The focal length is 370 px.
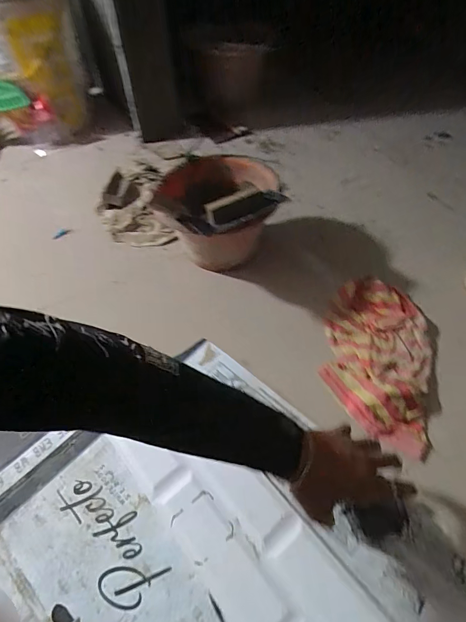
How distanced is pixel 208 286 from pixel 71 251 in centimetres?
36.2

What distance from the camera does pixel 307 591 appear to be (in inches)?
18.06

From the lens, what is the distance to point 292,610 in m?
0.449

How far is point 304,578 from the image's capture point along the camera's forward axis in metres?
0.466

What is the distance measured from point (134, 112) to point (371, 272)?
3.180 feet

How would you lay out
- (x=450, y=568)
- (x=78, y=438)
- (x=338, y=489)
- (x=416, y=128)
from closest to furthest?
1. (x=338, y=489)
2. (x=450, y=568)
3. (x=78, y=438)
4. (x=416, y=128)

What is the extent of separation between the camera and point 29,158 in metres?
0.995

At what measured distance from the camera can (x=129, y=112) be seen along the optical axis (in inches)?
50.12

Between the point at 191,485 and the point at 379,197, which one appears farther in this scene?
the point at 379,197

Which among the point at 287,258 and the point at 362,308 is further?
the point at 287,258

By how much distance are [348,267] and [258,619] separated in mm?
659

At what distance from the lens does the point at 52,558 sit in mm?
494

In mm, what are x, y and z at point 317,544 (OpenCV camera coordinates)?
(112, 310, 489)

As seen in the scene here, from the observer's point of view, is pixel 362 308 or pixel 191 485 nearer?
pixel 191 485

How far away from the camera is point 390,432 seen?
0.571m

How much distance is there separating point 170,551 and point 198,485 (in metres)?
0.086

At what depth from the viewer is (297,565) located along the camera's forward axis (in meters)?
0.475

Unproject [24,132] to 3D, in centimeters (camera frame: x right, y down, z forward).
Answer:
(-57.6, -49.2, 101.8)

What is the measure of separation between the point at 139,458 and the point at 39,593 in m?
0.193

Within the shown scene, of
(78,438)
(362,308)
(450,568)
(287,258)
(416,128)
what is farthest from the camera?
(416,128)

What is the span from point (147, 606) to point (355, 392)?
1.361 feet

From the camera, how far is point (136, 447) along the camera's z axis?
572mm

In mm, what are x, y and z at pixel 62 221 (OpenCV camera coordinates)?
(-424, -222, 914)
